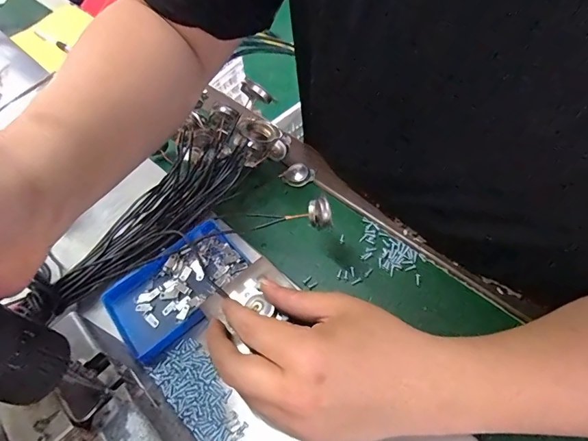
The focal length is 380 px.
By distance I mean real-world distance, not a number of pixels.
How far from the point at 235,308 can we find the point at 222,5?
229 mm

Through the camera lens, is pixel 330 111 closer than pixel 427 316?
No

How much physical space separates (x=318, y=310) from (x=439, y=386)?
83 mm

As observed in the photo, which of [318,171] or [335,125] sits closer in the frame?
[335,125]

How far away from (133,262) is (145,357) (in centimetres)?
8.8

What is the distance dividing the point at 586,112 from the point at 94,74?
0.305m

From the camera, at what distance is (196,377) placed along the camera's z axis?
0.284 meters

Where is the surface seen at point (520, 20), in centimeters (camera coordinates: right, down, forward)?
(14.8, -13.1, 25.1)

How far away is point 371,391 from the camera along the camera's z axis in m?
0.218

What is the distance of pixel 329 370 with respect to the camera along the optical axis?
210 millimetres

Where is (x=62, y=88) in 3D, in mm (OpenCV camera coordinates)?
(-128, -73, 212)

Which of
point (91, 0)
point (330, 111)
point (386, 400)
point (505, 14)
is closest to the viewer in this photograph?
point (386, 400)

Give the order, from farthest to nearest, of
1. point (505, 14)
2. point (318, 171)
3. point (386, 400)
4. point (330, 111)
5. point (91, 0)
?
point (91, 0) → point (318, 171) → point (330, 111) → point (505, 14) → point (386, 400)

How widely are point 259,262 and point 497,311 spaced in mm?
192

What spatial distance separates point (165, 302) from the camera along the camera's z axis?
1.059ft

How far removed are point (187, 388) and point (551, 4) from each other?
354mm

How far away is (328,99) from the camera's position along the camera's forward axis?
0.347m

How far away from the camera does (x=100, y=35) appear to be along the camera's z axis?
0.274 m

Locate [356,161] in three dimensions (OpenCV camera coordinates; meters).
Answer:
(0.060, -0.056, 0.367)

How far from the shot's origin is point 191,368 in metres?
0.288

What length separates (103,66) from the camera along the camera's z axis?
0.248m

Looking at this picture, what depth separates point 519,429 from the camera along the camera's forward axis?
0.743 ft
